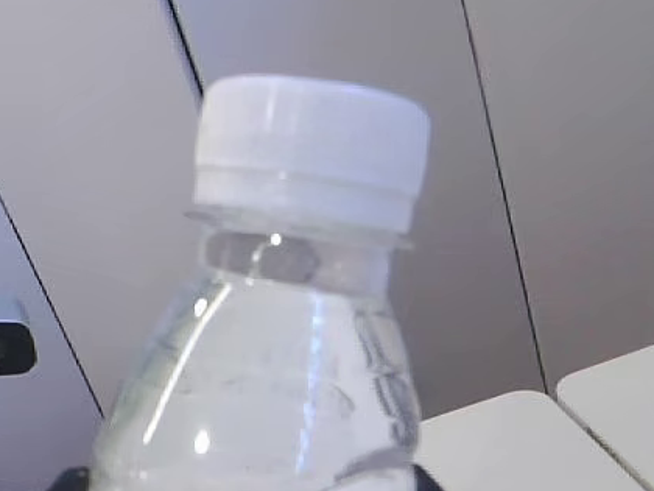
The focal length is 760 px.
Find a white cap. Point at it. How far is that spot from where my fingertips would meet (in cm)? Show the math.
Where the fingertips would meet: pixel (237, 484), depth ≈ 12.1 cm
White cap: pixel (298, 150), depth ≈ 9.4 cm
Forward = object depth - fingertip depth = 9.4 - 12.1 = -2.7 cm
Right of the fingertips ≈ 0.8 cm
Down from the fingertips ≈ -4.7 cm
Total distance = √(forward² + right² + down²) = √((-2.7)² + 0.8² + (-4.7)²) = 5.5 cm
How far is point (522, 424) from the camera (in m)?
0.726
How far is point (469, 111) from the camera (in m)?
1.245
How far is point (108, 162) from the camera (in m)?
1.249
